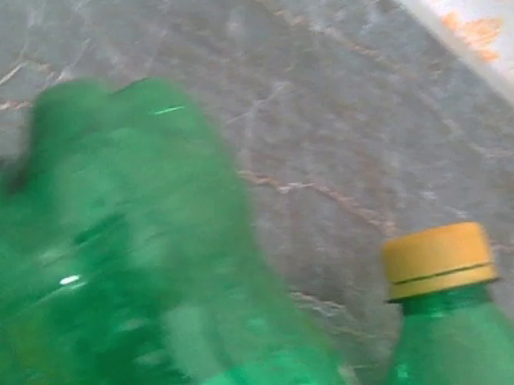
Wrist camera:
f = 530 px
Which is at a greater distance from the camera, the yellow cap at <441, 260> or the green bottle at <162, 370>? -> the yellow cap
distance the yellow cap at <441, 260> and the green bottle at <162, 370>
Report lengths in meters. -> 0.097 meters
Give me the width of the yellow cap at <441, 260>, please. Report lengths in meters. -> 0.018 meters
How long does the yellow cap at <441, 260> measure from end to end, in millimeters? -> 30 millimeters
